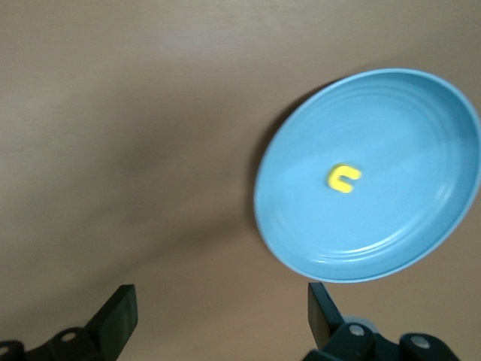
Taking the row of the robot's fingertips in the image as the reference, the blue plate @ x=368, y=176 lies above it.
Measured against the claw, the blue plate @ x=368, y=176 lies right.
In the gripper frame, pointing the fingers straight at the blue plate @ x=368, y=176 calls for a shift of 5.0 in right and 2.1 in up.
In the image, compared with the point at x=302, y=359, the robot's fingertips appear higher.
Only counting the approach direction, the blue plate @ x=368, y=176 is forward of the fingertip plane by 4.1 in.
